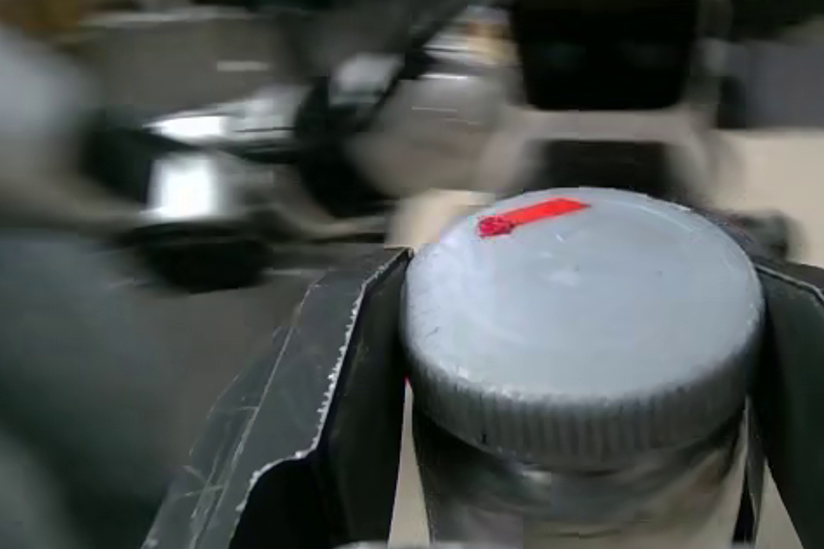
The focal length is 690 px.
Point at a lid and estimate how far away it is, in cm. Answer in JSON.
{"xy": [583, 320], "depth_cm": 8.1}
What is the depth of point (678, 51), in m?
0.134
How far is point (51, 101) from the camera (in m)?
0.268
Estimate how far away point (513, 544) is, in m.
0.084
